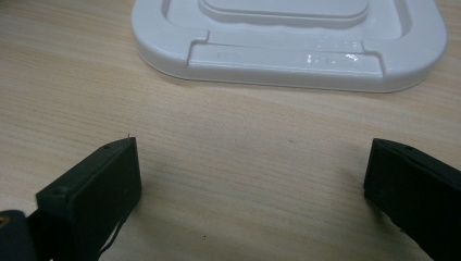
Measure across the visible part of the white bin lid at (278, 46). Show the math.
Actual size ~ 15.6 cm
Edges: (136, 46), (445, 46)
Size in pixels = 445 - 136 = 309 px
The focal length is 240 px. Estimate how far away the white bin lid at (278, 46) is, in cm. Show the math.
Depth = focal length * actual size / size in pixels = 240 * 15.6 / 309 = 12.1 cm
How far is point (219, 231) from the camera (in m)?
0.09
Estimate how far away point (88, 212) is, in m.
0.06
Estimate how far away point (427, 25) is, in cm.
12.4
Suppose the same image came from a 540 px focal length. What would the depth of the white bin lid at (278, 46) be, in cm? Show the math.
Depth = focal length * actual size / size in pixels = 540 * 15.6 / 309 = 27.3 cm
